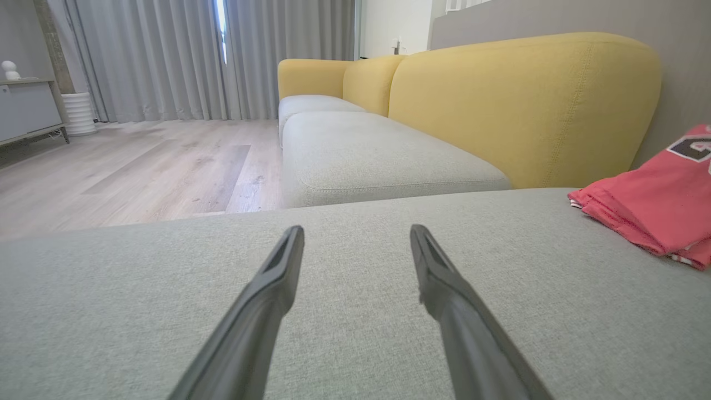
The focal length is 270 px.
> Identify the one closer to the camera: the spot at <529, 268> or the sofa near <399, 171>.
the spot at <529, 268>
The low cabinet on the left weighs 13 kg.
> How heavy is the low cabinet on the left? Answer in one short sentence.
The low cabinet weighs 13 kg.
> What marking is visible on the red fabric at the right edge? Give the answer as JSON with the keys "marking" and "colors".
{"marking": "a partly visible dark patch with a pale shape and border", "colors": ["black", "white"]}
> For this image, determine the depth of the light wooden floor near <139, 167>.
roughly 161.8 centimetres
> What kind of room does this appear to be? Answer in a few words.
A living room
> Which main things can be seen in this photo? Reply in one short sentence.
The photo shows a sofa, a folded red cloth, curtains, a low cabinet, a white ribbed pot, a wooden floor and two gripper fingers.
